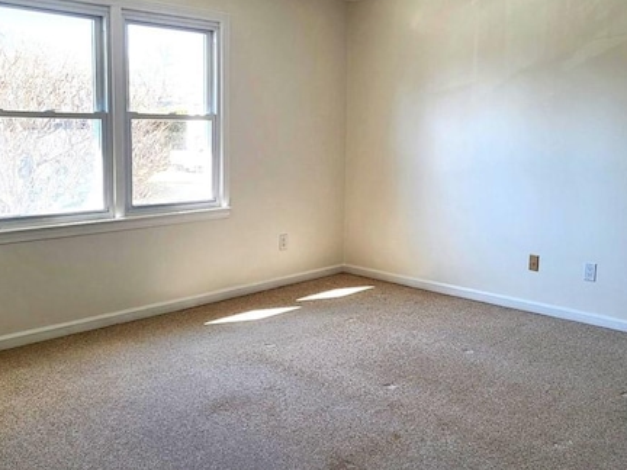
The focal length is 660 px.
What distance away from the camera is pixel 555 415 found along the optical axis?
9.95 feet

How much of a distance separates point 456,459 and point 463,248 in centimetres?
257

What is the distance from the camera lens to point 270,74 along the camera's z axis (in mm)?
5003

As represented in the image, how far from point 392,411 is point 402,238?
2.49m

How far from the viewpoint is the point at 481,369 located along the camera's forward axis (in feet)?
11.8

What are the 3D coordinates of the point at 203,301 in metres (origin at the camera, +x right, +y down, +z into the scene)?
(-0.78, 0.47, 4.80)

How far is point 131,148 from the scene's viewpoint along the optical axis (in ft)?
14.0

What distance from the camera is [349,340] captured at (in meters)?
4.05

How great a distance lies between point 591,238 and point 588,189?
1.07 ft

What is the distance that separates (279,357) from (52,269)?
4.79 ft

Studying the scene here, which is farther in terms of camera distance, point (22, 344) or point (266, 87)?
point (266, 87)

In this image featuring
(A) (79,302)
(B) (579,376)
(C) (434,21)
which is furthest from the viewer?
(C) (434,21)

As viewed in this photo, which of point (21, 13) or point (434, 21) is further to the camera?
point (434, 21)

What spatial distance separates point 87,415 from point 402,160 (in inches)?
126

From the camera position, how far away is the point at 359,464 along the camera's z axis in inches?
103

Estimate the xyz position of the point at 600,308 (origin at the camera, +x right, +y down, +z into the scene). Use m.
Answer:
(1.90, 0.49, 4.37)

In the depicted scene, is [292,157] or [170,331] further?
[292,157]

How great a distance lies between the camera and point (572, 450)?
272 cm

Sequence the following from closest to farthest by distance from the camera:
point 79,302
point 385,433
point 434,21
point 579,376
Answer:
point 385,433, point 579,376, point 79,302, point 434,21

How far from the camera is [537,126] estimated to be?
14.8 feet

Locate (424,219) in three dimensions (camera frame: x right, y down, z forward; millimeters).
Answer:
(885, -123, 5256)

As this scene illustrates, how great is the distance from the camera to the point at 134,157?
14.2ft

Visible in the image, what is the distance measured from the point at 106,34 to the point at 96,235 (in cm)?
124
